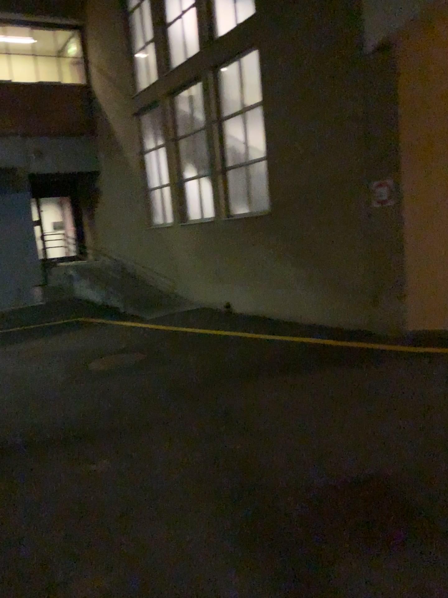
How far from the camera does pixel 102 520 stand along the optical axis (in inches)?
110

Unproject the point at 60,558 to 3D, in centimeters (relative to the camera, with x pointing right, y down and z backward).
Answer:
(-82, 134, -248)

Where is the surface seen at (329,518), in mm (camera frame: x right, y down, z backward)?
(559, 1191, -2600)

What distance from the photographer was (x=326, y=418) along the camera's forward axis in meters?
3.93

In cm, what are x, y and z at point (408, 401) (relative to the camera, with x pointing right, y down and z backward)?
(154, 91, -410)

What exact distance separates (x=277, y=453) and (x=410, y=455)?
0.87 metres

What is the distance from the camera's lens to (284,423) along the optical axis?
3.94 meters

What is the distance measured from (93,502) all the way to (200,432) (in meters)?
1.11

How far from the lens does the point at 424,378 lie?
15.1 feet

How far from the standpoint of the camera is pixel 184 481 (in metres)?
3.14

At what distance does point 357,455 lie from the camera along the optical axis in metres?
3.27

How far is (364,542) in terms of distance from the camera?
93.7 inches

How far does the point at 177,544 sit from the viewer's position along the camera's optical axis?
2.49 meters

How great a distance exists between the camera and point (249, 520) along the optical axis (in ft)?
8.65
